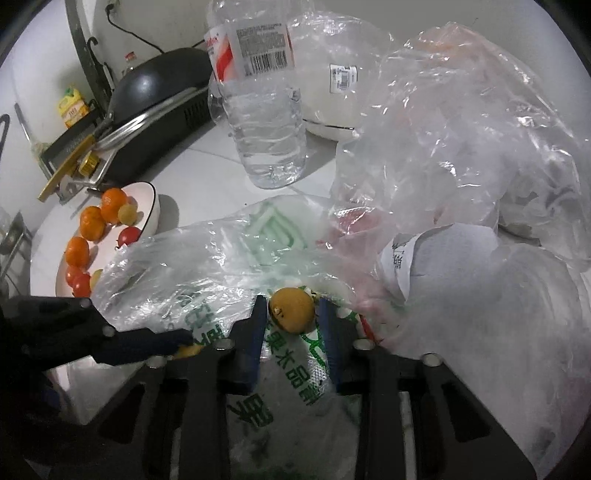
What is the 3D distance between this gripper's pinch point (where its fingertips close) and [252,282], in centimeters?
3.3

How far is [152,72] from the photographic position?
276mm

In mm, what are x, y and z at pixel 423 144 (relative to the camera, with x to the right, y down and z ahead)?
(55, -40, 77)

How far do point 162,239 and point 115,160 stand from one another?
20.4 cm

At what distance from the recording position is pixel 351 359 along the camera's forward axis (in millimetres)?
73

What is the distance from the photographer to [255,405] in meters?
0.100

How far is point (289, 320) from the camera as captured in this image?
111mm

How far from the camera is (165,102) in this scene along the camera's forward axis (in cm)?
28.7

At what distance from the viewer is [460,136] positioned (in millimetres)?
64

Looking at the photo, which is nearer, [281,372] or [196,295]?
[281,372]

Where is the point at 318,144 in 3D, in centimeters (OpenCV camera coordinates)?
(3.1, -11.3, 24.9)

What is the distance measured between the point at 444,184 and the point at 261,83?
13.6cm

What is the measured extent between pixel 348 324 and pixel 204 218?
16.7 centimetres

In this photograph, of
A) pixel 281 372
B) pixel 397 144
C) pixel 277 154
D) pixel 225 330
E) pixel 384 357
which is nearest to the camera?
pixel 384 357

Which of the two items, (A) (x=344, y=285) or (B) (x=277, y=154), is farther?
(B) (x=277, y=154)

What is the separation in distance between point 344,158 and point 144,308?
0.177 meters

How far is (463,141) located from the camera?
64mm

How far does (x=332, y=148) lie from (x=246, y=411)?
25.4cm

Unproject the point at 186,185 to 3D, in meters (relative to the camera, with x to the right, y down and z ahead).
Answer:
(-0.130, -0.068, 0.252)

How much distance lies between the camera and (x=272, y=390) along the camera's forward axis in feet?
0.345

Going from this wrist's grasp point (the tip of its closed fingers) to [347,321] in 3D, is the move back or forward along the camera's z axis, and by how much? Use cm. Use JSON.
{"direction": "back", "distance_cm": 3.4}

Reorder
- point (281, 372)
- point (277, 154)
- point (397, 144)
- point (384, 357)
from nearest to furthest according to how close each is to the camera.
point (384, 357) → point (397, 144) → point (281, 372) → point (277, 154)

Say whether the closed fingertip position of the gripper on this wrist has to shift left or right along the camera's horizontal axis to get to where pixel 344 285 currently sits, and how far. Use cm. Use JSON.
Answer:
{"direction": "right", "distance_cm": 2.3}

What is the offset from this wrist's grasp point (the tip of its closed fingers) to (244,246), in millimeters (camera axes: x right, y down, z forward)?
(-34, -33, 24)

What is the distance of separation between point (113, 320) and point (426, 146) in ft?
0.735

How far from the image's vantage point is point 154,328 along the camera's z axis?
0.139m

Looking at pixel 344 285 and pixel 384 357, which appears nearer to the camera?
pixel 384 357
